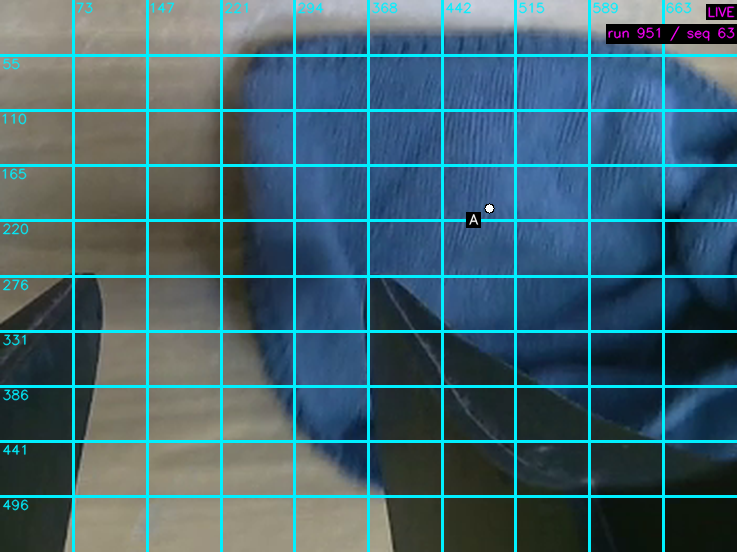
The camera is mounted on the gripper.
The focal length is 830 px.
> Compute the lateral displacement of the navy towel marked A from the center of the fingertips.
right 56 millimeters
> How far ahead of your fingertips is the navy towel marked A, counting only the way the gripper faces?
~33 millimeters
